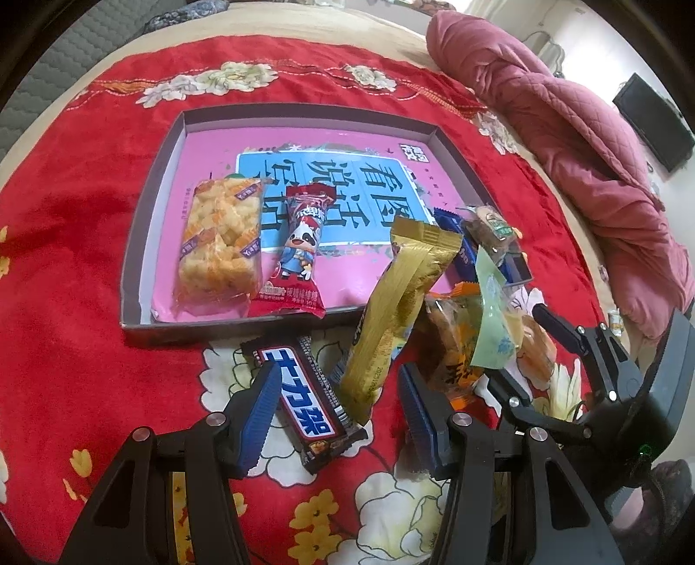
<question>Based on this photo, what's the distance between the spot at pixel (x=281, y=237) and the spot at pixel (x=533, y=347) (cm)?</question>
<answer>22 cm</answer>
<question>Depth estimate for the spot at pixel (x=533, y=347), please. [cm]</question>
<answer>18 cm</answer>
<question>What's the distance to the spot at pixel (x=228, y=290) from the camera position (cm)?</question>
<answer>14 cm</answer>
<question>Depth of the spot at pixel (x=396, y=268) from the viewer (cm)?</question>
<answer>13 cm</answer>
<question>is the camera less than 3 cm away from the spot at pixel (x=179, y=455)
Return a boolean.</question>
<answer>False</answer>
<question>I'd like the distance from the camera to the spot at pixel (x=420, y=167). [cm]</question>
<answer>26 cm</answer>
